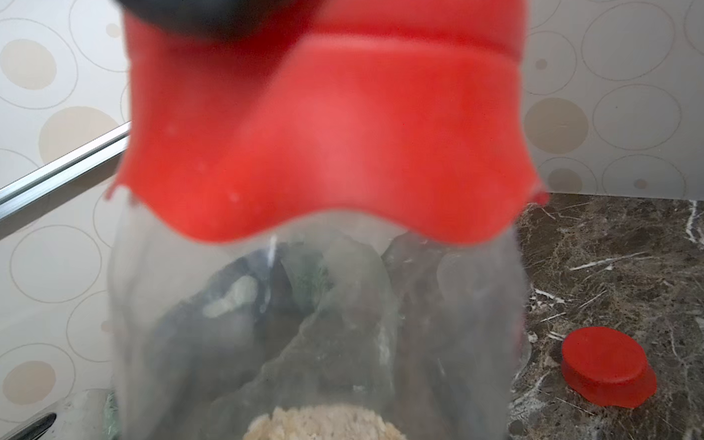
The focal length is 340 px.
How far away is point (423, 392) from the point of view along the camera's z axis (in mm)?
98

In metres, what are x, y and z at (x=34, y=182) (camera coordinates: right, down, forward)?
(-0.401, -0.044, 0.373)

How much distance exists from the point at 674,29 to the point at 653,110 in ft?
0.358

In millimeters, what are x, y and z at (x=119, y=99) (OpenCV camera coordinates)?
(-341, -167, 446)

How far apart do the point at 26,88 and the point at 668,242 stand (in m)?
0.857

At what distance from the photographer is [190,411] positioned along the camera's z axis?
7.2 cm

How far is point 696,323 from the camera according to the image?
1.302ft

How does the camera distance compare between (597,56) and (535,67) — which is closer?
(597,56)

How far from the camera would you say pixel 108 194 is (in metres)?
0.436

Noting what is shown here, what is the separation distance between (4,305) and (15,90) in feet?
0.875

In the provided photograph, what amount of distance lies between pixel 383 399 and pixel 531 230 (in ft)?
1.956

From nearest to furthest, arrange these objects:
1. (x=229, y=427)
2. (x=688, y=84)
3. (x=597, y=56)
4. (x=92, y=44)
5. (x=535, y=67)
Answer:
(x=229, y=427) → (x=92, y=44) → (x=688, y=84) → (x=597, y=56) → (x=535, y=67)

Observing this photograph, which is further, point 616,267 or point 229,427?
point 616,267

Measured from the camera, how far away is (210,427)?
73 millimetres

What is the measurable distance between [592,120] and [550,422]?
0.484 meters

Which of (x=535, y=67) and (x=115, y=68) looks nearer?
(x=115, y=68)

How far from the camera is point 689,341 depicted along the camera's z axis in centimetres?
38.4

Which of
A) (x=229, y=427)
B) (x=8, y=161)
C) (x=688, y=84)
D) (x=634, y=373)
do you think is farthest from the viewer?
(x=688, y=84)

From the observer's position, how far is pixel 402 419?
0.083 metres

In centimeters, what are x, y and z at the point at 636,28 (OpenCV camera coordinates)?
(39.9, -25.7, 52.0)

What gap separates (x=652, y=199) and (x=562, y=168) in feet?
0.547

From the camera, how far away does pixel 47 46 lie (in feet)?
1.276

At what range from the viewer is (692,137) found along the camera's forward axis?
55.2 cm
